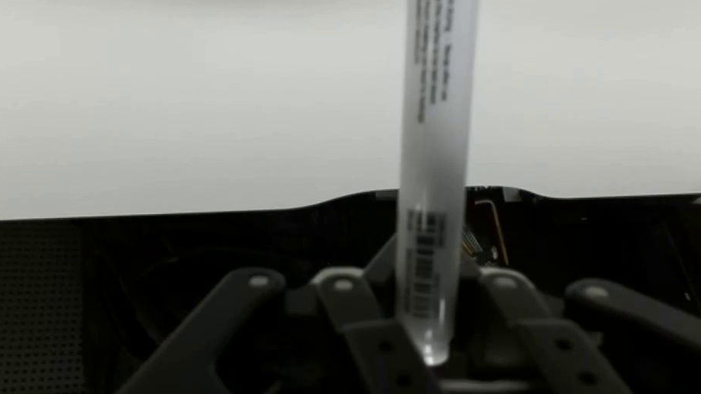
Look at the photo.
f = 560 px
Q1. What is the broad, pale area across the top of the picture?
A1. It looks like a plain white surface, probably a tabletop.

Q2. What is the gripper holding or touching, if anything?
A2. It seems to be holding a pale, slender, marker-like object with printed text and a barcode.

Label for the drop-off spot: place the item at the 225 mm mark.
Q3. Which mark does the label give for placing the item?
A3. The 225 mm mark

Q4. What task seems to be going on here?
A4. Handling a marker-like object

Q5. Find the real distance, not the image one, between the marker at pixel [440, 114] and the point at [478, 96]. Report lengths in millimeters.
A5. Approx. 292 millimeters.

